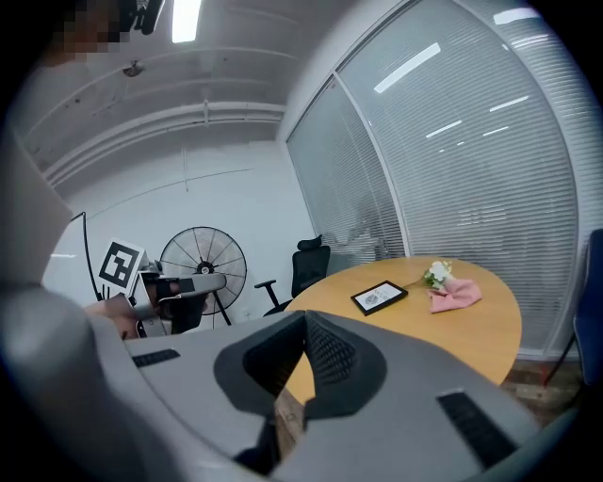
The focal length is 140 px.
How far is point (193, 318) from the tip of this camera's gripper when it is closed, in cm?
20.2

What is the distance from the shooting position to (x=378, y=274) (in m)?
0.759

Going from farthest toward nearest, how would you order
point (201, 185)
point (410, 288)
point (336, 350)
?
point (201, 185) > point (410, 288) > point (336, 350)

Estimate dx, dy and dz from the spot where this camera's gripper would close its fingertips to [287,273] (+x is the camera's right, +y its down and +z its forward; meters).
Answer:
(-0.188, 0.341, 1.600)

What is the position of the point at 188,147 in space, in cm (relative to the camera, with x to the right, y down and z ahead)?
(-149.7, -122.8, 134.8)

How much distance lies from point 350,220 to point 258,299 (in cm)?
133.0

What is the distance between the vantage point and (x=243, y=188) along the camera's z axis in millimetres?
1606

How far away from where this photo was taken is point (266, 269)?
1.615m

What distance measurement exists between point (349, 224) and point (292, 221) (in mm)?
764

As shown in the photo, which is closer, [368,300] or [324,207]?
[368,300]

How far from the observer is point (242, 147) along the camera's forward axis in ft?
5.391

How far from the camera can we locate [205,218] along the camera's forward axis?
4.642 feet

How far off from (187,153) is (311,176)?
5.355ft

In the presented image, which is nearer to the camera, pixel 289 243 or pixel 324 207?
pixel 324 207

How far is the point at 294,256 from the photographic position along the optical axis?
1699 millimetres

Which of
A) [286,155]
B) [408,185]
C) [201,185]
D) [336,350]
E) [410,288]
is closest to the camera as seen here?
[336,350]

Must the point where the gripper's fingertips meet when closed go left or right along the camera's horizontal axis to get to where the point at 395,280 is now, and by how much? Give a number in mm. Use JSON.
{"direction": "right", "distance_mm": 464}

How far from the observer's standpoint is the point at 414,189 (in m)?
0.709

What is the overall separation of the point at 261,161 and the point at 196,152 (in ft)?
2.872

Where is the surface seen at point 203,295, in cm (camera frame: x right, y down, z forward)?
(-15.9, 8.5, 19.0)

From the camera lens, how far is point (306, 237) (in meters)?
1.823

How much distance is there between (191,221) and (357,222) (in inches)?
68.39

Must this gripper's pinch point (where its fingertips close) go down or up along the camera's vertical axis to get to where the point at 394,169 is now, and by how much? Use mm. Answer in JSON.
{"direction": "up", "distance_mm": 516}

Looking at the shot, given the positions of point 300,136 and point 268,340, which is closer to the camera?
point 268,340

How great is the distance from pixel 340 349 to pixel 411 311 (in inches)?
20.19

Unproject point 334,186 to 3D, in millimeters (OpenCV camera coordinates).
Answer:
(288, -521, 1291)

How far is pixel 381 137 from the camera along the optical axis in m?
0.755
